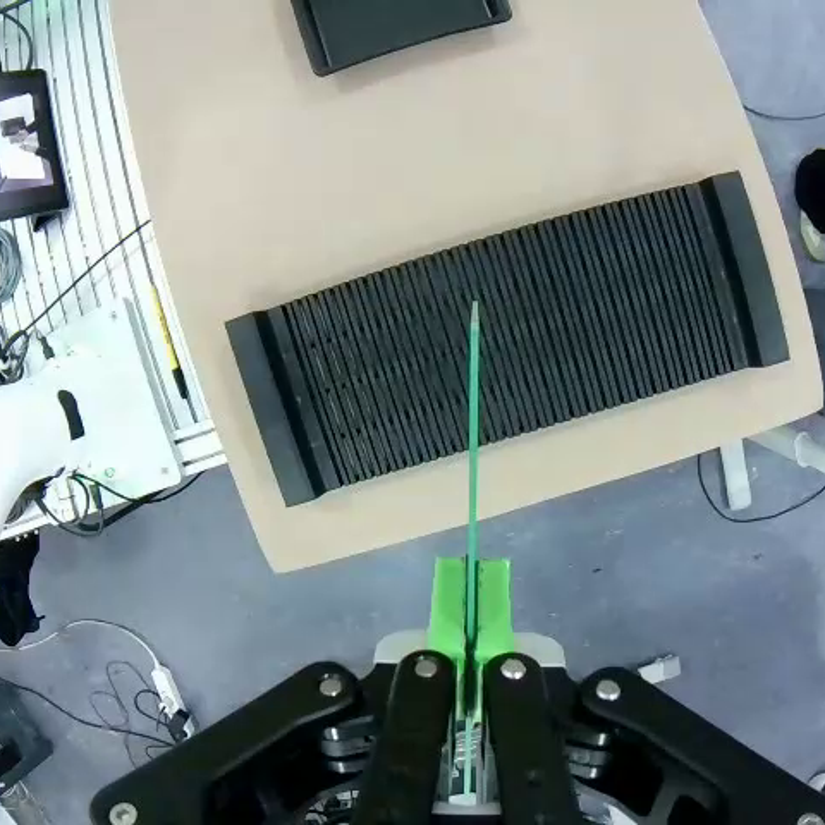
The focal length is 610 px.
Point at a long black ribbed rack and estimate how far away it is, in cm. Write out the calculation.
Pixel: (633, 299)
Opposite edges: (480, 239), (536, 429)
Size in pixels = √((536 - 480)² + (429 - 239)²) = 198 px
Real size ≈ 17.6 cm
Depth = focal length · real size / size in pixels = 610 · 17.6 / 198 = 54.2 cm
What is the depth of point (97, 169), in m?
0.669
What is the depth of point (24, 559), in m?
1.278
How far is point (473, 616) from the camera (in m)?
0.126
